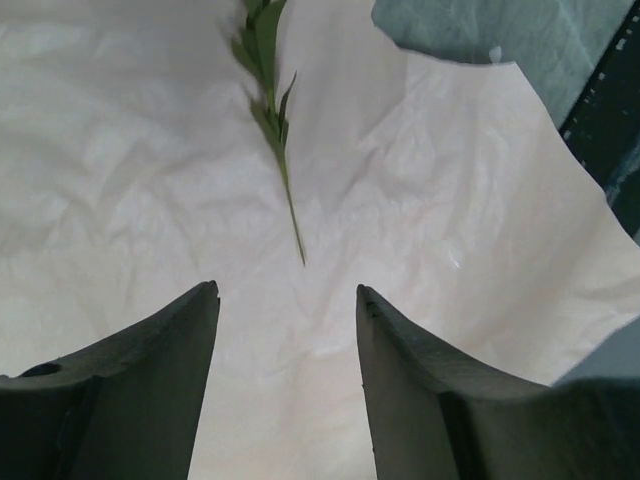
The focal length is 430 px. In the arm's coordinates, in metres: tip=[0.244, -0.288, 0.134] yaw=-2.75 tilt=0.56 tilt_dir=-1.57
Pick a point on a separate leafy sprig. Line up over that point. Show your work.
Separate leafy sprig: at (253, 47)
Spot straight below the gripper: (248, 200)
Error right in the image ≈ 0.005 m
Error up in the image ≈ 0.082 m
Image right, in the arm's axes = (cos(yaw), sin(yaw)) = (cos(-2.75), sin(-2.75)) = (-0.924, -0.382)
Image up, in the arm's axes = (-sin(yaw), cos(yaw)) = (0.382, -0.924)
Move = error right · image right + error up · image up = 0.005 · (-0.924, -0.382) + 0.082 · (0.382, -0.924) = (0.027, -0.078) m
Target = tip + move = (0.244, -0.288) + (0.027, -0.078) = (0.271, -0.366) m
Distance to move = √(0.027² + (-0.078)²) = 0.083 m
Lined up before the move (within 0.02 m)? 0.083 ≥ 0.02, so no
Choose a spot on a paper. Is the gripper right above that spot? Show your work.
Paper: at (82, 192)
Spot straight below the gripper: (248, 200)
Error right in the image ≈ -0.090 m
Error up in the image ≈ 0.010 m
Image right, in the arm's axes = (cos(yaw), sin(yaw)) = (cos(-2.75), sin(-2.75)) = (-0.924, -0.382)
Image up, in the arm's axes = (-sin(yaw), cos(yaw)) = (0.382, -0.924)
Move = error right · image right + error up · image up = -0.090 · (-0.924, -0.382) + 0.010 · (0.382, -0.924) = (0.087, 0.025) m
Target = tip + move = (0.244, -0.288) + (0.087, 0.025) = (0.331, -0.263) m
Distance to move = √(0.087² + 0.025²) = 0.091 m
Lined up (within 0.02 m)? 0.091 ≥ 0.02, so no
